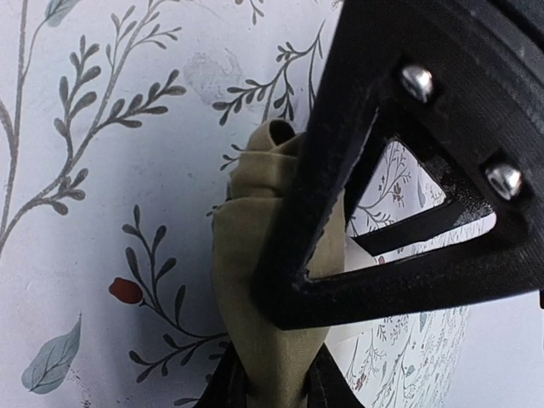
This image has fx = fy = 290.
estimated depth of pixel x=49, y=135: 0.058 metres
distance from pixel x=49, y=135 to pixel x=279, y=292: 0.072 metres
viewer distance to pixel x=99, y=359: 0.067 metres
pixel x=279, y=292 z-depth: 0.067 metres
